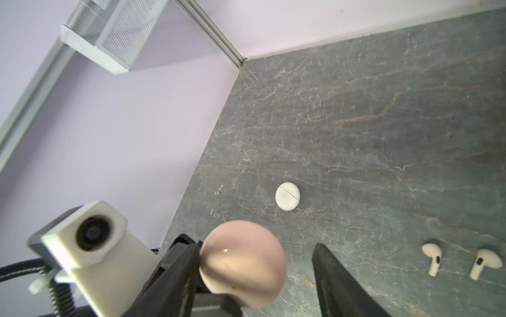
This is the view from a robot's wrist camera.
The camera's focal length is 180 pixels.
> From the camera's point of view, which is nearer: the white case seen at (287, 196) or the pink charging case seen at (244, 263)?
pink charging case
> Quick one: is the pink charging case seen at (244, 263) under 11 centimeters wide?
Yes
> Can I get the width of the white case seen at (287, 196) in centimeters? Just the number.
4.8
